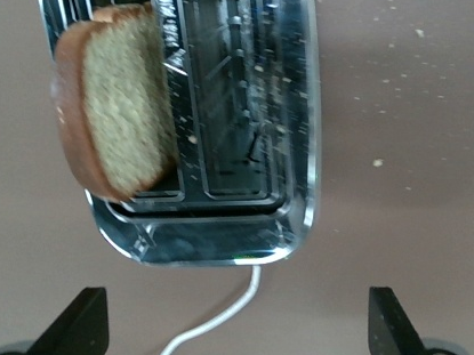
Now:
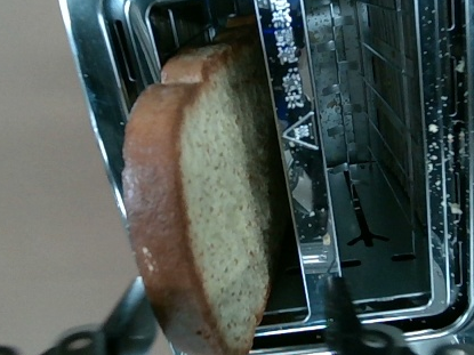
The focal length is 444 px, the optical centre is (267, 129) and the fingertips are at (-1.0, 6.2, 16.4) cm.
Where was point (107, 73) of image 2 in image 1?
[58, 14]
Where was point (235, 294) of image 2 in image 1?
[121, 158]
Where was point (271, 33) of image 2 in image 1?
out of view
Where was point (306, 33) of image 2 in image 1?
[181, 1]
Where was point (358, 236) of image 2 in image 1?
[240, 160]
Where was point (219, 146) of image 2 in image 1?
[121, 64]
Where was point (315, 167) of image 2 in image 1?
[185, 87]
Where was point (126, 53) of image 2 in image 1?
[73, 3]
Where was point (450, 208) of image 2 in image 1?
[275, 127]
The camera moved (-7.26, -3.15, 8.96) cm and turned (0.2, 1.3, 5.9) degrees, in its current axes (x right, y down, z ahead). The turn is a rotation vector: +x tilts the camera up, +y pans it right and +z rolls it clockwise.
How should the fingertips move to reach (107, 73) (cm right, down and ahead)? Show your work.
Match in image 1: (58, 14)
Lens distortion: small
Corrected for the turn = (58, 14) rotated by (-0.2, -1.3, -5.9) degrees = (35, 37)
Disparity in x = 35 - 107 = -72 px
Pixels from centre = 35 - 267 = -232 px
Depth = (focal length * move right - pixels from centre * move ahead) / disparity = (444 * (-7.26) - (-232) * 8.96) / (-72) = (-3223.44 - (-2078.72)) / (-72) = -1144.72 / (-72) = 15.9 cm
Right of the camera = (x - centre x) * depth / focal length = (107 - 267) * 15.9 / 444 = -5.7 cm
Down from the camera = (y - centre y) * depth / focal length = (73 - 129) * 15.9 / 444 = -2.0 cm
From the fingertips = (right, down, depth) - fingertips = (-5.7, -2.0, 15.9) - (-1.0, 6.2, 16.4) = (-4.7, -8.2, -0.5) cm
Would closing now pinch that exact spot? no
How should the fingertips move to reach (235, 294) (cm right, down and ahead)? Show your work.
Match in image 1: (121, 158)
Lens distortion: small
Corrected for the turn = (121, 158) rotated by (-0.2, -1.3, -5.9) degrees = (114, 175)
Disparity in x = 114 - 235 = -121 px
Pixels from centre = 114 - 267 = -153 px
Depth = (focal length * move right - pixels from centre * move ahead) / disparity = (444 * (-7.26) - (-153) * 8.96) / (-121) = (-3223.44 - (-1370.88)) / (-121) = -1852.56 / (-121) = 15.3 cm
Right of the camera = (x - centre x) * depth / focal length = (235 - 267) * 15.3 / 444 = -1.1 cm
Down from the camera = (y - centre y) * depth / focal length = (294 - 129) * 15.3 / 444 = 5.7 cm
From the fingertips = (right, down, depth) - fingertips = (-1.1, 5.7, 15.3) - (-1.0, 6.2, 16.4) = (-0.1, -0.5, -1.1) cm
Would closing now pinch that exact spot? yes
